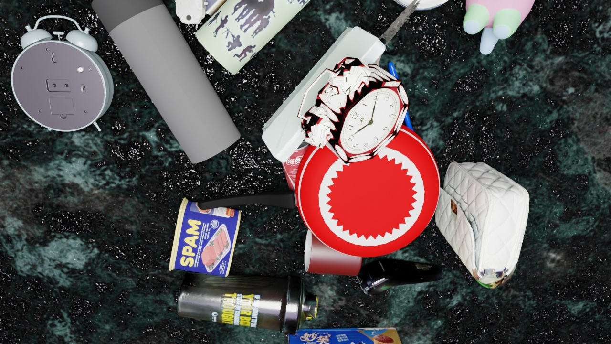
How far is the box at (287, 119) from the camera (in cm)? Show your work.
Edge pixels: (371, 34), (270, 152)
Actual size ≈ 21.2 cm
Size in pixels = sqrt((371 - 270)^2 + (152 - 34)^2) = 155 px
Focal length ≈ 440 px
Depth = focal length * actual size / size in pixels = 440 * 21.2 / 155 = 60.2 cm
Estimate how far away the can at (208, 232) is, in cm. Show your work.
Edge pixels: (185, 197), (170, 270)
Actual size ≈ 11.9 cm
Size in pixels = sqrt((185 - 170)^2 + (270 - 197)^2) = 75 px
Depth = focal length * actual size / size in pixels = 440 * 11.9 / 75 = 69.8 cm
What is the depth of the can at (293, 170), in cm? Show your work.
Edge pixels: (305, 143), (292, 190)
Actual size ≈ 7.6 cm
Size in pixels = sqrt((305 - 292)^2 + (190 - 143)^2) = 49 px
Depth = focal length * actual size / size in pixels = 440 * 7.6 / 49 = 68.2 cm
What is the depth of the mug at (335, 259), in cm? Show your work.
Edge pixels: (305, 243), (359, 271)
Actual size ≈ 10.2 cm
Size in pixels = sqrt((359 - 305)^2 + (271 - 243)^2) = 61 px
Depth = focal length * actual size / size in pixels = 440 * 10.2 / 61 = 73.6 cm
